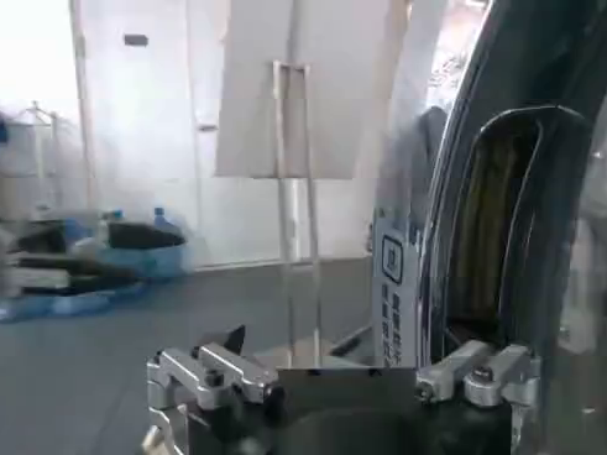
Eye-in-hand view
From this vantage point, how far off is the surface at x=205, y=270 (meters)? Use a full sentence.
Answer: The distance between the lens and the surface at x=205, y=270 is 3.62 m.
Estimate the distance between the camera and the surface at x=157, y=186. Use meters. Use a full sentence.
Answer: By my estimate, the surface at x=157, y=186 is 3.44 m from the camera.
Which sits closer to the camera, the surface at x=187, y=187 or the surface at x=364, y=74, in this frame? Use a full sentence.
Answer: Of the surface at x=364, y=74 and the surface at x=187, y=187, the one nearer the lens is the surface at x=364, y=74.
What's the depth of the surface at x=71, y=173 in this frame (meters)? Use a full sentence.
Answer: Along the camera's viewing axis, the surface at x=71, y=173 is 3.21 m out.
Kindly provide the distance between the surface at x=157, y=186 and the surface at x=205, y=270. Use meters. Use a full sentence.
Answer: The distance separating the surface at x=157, y=186 and the surface at x=205, y=270 is roughly 0.83 m.
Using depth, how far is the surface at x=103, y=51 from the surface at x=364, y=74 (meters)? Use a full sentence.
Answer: The real-world distance between the surface at x=103, y=51 and the surface at x=364, y=74 is approximately 2.53 m.
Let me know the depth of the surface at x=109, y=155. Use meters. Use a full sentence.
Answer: The image puts the surface at x=109, y=155 at a depth of 3.31 m.
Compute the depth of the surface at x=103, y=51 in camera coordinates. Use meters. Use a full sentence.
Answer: Measured from the camera, the surface at x=103, y=51 is 3.22 m away.
